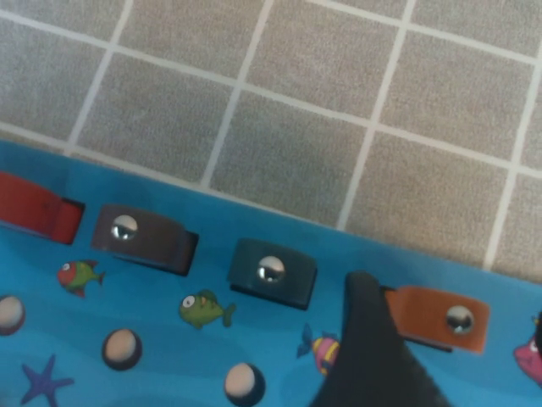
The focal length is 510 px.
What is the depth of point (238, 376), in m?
0.16
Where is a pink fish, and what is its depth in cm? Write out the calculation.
Pixel: (528, 356)
Edge pixels: (523, 345), (538, 385)
Size in the image = √((538 − 523)² + (385 − 345)²) = 43 px
True size ≈ 1.3 cm
Depth = focal length × true size ÷ size in the image = 510 × 1.3 ÷ 43 = 15.4 cm
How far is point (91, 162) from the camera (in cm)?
17.9
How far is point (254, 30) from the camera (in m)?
0.19
